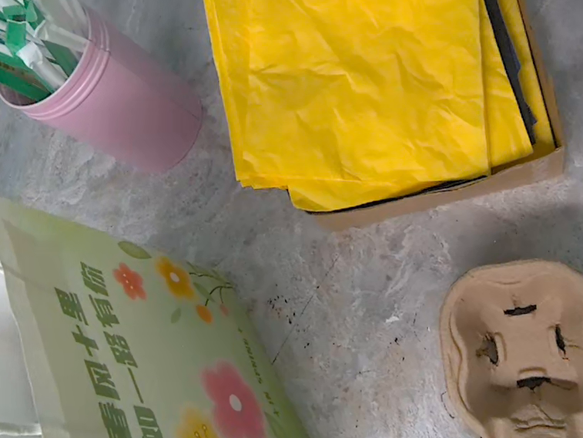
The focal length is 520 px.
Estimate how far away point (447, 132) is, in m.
0.419
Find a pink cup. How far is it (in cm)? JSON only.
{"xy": [122, 106], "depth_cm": 47.0}
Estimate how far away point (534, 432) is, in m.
0.323
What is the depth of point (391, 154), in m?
0.420
